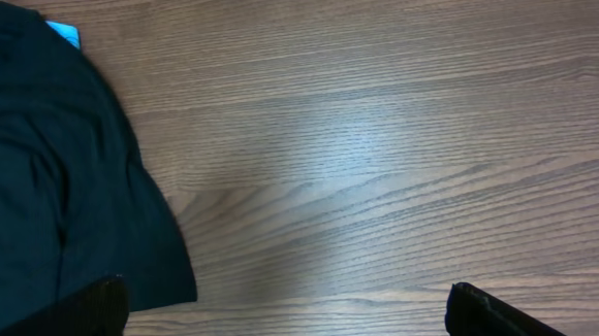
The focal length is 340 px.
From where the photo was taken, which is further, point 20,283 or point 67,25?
point 67,25

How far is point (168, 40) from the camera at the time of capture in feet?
1.172

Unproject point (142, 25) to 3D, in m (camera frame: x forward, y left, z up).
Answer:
(0.358, 0.170, 0.154)

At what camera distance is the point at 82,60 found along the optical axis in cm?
33.3

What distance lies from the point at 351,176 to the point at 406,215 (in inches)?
2.75

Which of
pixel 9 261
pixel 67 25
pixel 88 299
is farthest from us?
pixel 67 25

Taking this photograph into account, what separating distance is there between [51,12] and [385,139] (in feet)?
1.264

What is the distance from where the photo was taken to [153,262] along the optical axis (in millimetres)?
337

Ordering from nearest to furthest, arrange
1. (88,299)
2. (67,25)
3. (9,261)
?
(88,299) < (9,261) < (67,25)

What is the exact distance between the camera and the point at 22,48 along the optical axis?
32.9 centimetres

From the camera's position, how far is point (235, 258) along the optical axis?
345mm

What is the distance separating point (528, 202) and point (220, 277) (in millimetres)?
330

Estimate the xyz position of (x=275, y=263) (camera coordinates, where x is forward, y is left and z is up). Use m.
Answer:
(0.346, 0.025, -0.099)

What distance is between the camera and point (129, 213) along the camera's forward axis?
0.334m

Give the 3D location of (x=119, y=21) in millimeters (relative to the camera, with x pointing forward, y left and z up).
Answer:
(357, 194, 159)

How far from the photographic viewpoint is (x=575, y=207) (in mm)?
353

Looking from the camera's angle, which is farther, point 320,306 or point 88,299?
point 320,306

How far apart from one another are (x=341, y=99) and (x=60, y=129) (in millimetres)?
285

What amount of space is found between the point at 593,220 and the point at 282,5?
0.396 meters

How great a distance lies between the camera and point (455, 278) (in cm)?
34.7

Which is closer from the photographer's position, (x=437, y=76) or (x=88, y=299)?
(x=88, y=299)

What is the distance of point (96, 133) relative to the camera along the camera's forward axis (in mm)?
327

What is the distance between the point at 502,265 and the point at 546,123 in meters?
0.157
